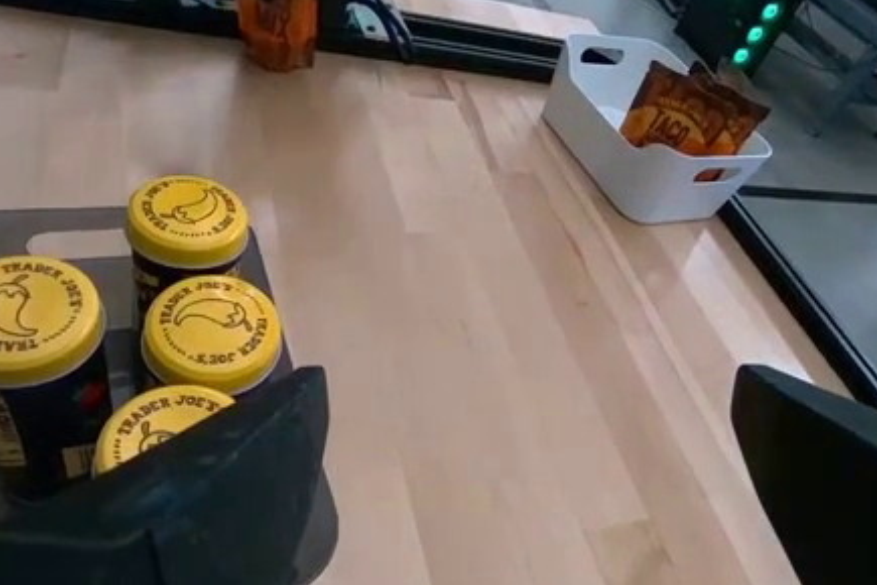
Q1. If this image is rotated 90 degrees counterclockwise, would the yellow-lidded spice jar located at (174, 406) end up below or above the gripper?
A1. below

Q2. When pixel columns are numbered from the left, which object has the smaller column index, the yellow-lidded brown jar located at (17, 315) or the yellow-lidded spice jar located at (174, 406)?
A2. the yellow-lidded brown jar

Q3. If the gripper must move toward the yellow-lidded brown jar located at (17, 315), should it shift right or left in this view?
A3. left

